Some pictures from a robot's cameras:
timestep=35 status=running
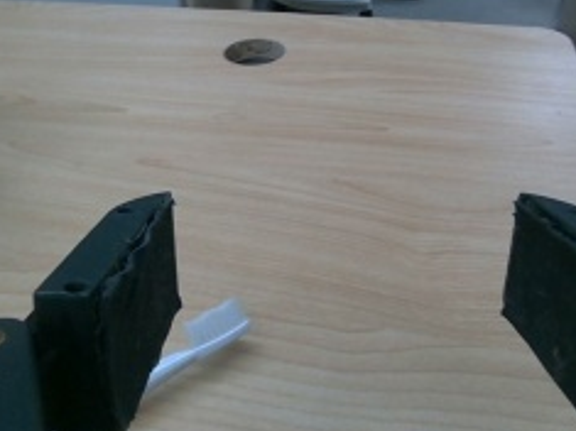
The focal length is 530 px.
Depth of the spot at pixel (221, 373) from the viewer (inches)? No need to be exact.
8 inches
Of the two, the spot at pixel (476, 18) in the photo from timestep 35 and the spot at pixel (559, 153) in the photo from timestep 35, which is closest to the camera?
the spot at pixel (559, 153) in the photo from timestep 35
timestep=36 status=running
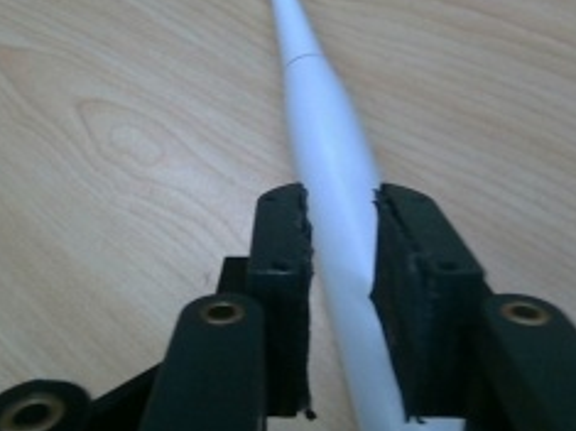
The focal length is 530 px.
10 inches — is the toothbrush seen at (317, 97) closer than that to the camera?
yes
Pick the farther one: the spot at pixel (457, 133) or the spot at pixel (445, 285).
the spot at pixel (457, 133)
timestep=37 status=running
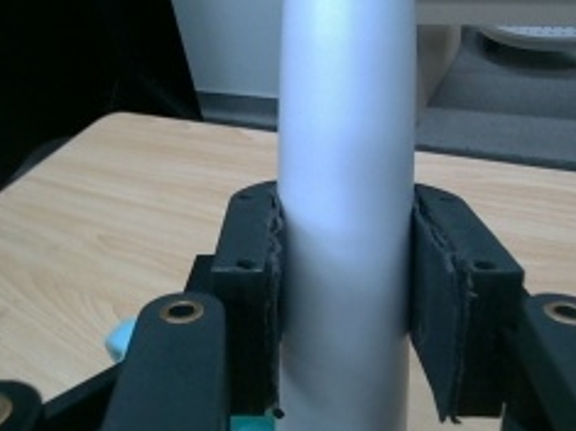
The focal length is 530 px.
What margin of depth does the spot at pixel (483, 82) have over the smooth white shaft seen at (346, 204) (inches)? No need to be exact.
63 inches
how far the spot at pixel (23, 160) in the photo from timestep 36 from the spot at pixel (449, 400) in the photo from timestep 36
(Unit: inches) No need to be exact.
7 inches
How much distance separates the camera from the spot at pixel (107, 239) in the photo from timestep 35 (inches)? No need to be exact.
3 inches
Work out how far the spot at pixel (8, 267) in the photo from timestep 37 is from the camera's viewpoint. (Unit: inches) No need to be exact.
17 inches
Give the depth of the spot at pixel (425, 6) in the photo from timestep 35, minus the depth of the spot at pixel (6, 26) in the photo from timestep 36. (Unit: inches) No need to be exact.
68 inches
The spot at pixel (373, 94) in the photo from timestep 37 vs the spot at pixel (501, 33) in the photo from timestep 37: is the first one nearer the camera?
yes
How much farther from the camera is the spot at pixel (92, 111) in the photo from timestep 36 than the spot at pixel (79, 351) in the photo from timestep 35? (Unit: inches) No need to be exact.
5 inches
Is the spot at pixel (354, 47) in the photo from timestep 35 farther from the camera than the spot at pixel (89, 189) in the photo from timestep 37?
no
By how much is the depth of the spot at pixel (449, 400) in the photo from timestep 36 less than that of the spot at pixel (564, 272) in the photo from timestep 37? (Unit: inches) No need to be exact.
10 inches
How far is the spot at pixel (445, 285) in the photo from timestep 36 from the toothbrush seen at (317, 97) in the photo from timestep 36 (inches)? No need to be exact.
4 inches
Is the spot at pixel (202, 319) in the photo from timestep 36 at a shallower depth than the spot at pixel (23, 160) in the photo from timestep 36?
yes
